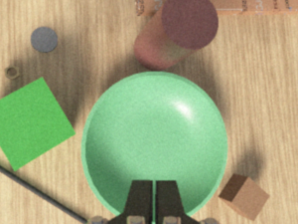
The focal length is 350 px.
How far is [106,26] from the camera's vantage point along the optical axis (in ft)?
0.902

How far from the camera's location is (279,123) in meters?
0.310

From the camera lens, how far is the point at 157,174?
0.275 metres

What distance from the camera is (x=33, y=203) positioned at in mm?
255

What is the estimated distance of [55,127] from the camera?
0.220 metres

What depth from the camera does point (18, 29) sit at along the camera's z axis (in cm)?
25.8

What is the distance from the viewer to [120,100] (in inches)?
10.33

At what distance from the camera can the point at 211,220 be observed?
13.5cm
